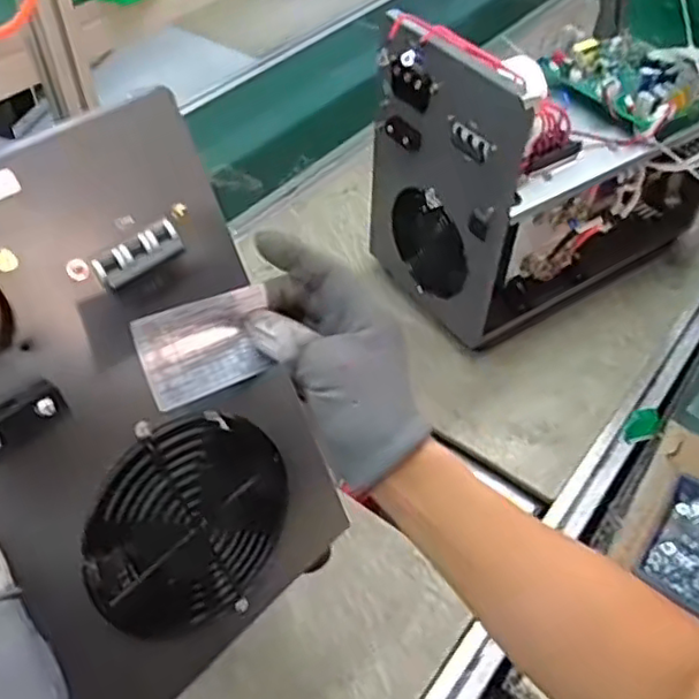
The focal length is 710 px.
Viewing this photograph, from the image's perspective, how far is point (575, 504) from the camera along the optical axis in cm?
81.9

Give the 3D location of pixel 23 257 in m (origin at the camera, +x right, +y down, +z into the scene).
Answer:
(-0.167, -0.047, 0.360)

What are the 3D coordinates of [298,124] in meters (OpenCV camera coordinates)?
(-0.098, -0.433, 1.355)

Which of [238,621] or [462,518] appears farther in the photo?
[238,621]

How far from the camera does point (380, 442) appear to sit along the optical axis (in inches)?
14.92

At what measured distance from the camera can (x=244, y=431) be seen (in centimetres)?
48.3

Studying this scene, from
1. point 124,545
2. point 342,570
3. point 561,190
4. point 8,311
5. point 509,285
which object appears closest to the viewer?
point 8,311

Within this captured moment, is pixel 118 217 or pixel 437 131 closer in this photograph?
pixel 118 217

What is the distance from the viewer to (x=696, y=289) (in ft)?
3.575

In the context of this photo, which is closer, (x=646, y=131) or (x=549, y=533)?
(x=549, y=533)

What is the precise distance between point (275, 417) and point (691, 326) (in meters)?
0.734

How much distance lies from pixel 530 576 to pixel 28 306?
30.2 cm

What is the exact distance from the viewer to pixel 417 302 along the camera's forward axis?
39.11 inches

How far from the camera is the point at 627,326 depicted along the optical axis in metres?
1.016

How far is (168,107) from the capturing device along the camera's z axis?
0.393 m

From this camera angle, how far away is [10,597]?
0.363 meters

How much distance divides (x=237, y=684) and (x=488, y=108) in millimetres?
609

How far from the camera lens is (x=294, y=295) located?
0.407 meters

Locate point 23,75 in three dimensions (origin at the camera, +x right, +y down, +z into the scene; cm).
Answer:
(-33.7, -28.4, 72.3)

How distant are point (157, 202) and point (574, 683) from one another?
345mm

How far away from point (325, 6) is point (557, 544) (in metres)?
1.728

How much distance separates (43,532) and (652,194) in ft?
3.255

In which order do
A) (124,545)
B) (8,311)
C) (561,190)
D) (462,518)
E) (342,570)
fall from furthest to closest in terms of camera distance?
1. (561,190)
2. (342,570)
3. (124,545)
4. (462,518)
5. (8,311)
